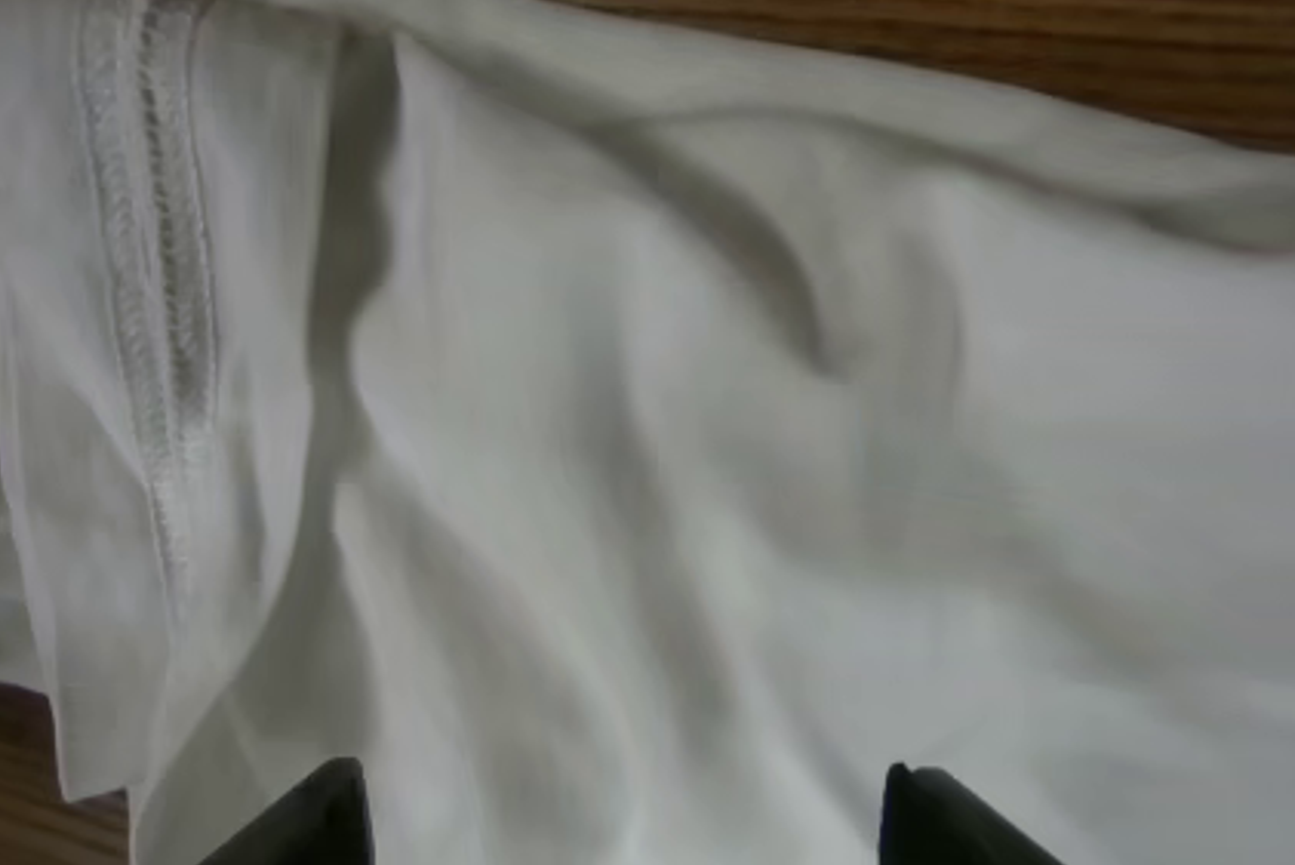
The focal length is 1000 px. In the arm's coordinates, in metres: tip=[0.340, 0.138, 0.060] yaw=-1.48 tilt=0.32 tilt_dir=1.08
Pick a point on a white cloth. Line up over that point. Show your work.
White cloth: pixel (681, 420)
Going straight down, the gripper lands at: (755, 577)
Error right in the picture ≈ -0.012 m
Error up in the picture ≈ 0.024 m
Picture right, in the arm's axes = (cos(yaw), sin(yaw)) = (cos(-1.48), sin(-1.48)) = (0.091, -0.996)
Picture up, in the arm's axes = (-sin(yaw), cos(yaw)) = (0.996, 0.091)
Move = error right · picture right + error up · picture up = -0.012 · (0.091, -0.996) + 0.024 · (0.996, 0.091) = (0.023, 0.014) m
New position = tip + move = (0.340, 0.138) + (0.023, 0.014) = (0.363, 0.152) m
Distance to move = √(0.023² + 0.014²) = 0.027 m
Lined up before the move (within 0.02 m)? 0.027 ≥ 0.02, so no
